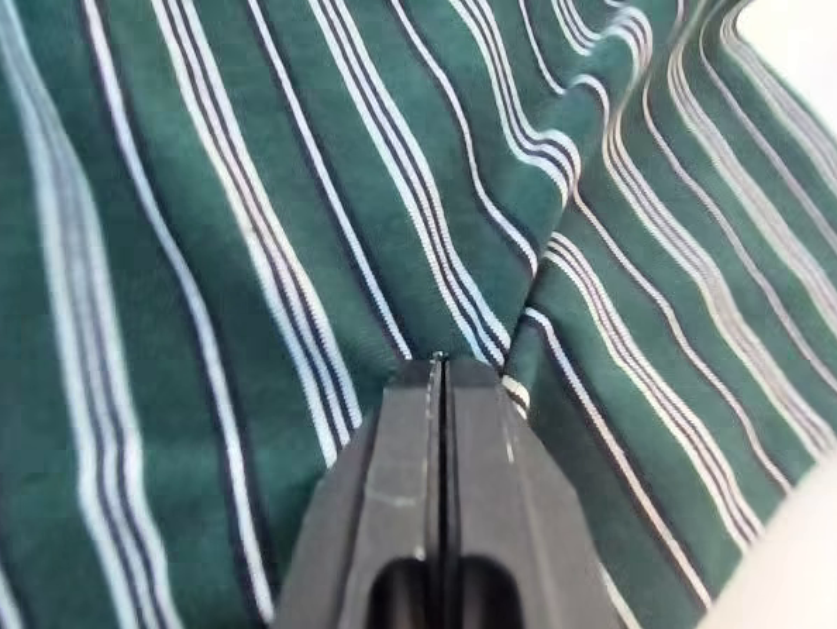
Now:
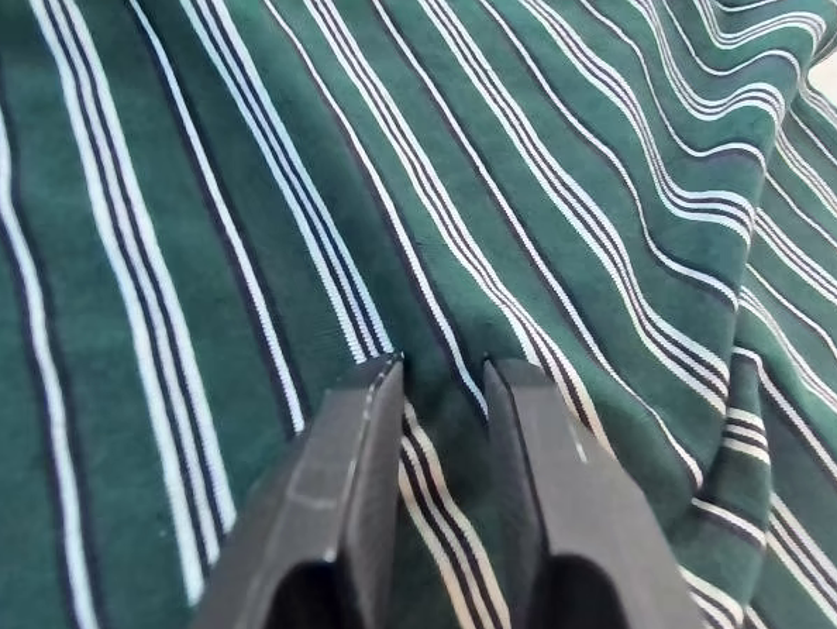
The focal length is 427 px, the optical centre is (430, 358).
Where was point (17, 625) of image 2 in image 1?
out of view
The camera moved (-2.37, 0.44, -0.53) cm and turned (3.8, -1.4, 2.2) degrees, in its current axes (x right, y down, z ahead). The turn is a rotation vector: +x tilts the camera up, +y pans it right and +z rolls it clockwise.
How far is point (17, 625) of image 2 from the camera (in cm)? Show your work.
In image 1: out of view, so can't triangulate
Estimated depth ~ 7.3 cm
